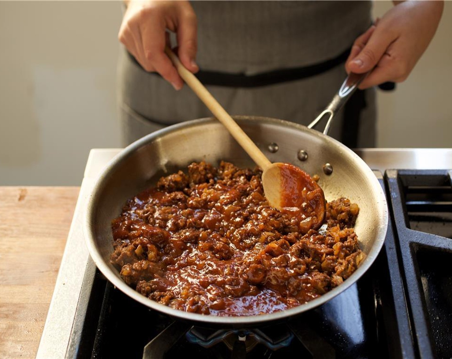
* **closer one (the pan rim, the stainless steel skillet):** The pan rim
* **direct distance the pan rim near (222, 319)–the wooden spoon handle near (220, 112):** 0.272 m
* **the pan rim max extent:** 0.261 m
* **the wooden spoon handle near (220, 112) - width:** 0.012 m
